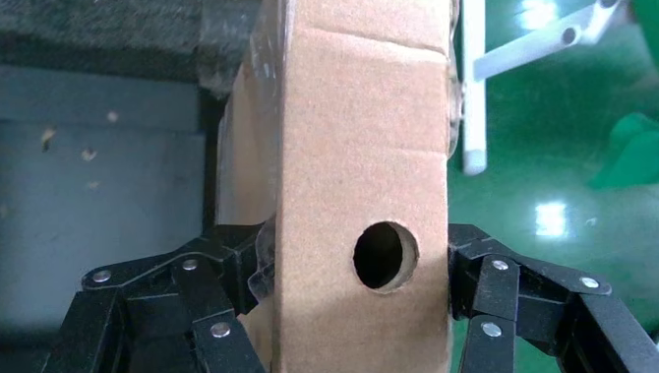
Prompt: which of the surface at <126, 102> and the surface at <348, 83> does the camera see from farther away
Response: The surface at <126, 102>.

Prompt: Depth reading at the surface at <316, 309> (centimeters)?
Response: About 11.3 cm.

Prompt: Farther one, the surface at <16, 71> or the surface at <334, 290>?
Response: The surface at <16, 71>.

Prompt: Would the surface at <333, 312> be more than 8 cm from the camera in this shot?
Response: Yes.

